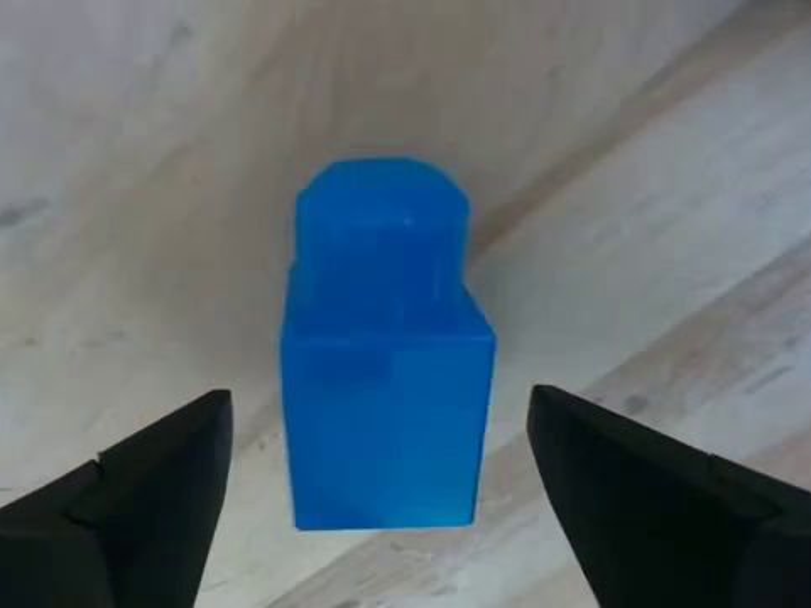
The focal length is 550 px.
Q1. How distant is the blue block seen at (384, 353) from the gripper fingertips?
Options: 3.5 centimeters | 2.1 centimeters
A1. 3.5 centimeters

